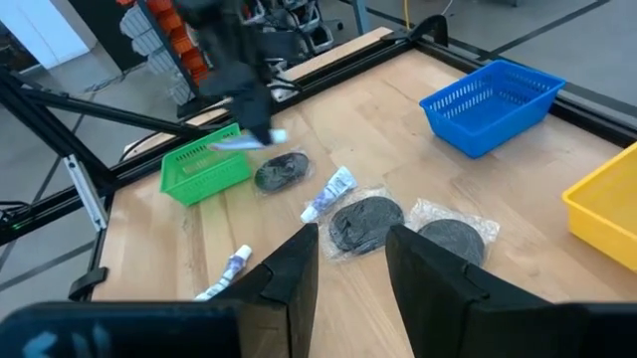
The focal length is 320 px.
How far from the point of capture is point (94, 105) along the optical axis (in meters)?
0.57

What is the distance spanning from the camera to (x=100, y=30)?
3.61m

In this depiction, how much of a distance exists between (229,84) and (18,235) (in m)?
0.67

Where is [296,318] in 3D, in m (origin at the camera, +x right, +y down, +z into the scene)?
(-0.005, 0.027, 0.064)

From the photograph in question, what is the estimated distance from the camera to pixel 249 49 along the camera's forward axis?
370 millimetres

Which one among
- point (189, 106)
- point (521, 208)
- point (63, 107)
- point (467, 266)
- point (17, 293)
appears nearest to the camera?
point (467, 266)

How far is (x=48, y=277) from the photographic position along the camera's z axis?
6.009 feet

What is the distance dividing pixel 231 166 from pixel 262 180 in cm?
5.5

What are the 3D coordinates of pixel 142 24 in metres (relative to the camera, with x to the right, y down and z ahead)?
(-1.271, -1.127, 2.283)

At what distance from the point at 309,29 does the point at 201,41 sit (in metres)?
2.05

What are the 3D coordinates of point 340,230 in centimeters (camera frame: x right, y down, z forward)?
(2.7, 6.4, 42.2)

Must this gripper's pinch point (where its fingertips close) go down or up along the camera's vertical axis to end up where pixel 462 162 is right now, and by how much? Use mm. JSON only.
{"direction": "up", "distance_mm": 45}

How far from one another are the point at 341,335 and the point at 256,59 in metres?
0.32

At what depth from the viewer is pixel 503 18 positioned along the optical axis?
251.1cm

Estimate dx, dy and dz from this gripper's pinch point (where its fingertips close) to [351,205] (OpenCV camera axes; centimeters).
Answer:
(3.3, 1.5, 33.8)

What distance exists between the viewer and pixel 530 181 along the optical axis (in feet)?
1.28

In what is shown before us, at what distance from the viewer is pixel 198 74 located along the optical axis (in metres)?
2.58

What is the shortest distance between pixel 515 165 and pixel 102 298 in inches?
23.86

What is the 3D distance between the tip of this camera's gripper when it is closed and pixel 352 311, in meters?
0.27

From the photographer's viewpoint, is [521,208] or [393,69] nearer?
[521,208]

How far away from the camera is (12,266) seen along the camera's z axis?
2.02 meters

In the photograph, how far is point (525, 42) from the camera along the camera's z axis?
2170 mm

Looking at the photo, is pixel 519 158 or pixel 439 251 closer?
pixel 439 251

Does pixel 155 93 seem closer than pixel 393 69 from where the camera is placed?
No

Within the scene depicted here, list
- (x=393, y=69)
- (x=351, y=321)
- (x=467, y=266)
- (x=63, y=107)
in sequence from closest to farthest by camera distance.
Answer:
1. (x=467, y=266)
2. (x=351, y=321)
3. (x=63, y=107)
4. (x=393, y=69)

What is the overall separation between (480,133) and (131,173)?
2.138ft

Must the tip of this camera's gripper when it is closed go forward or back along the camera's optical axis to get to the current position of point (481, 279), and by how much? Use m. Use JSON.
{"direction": "back", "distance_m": 0.043}
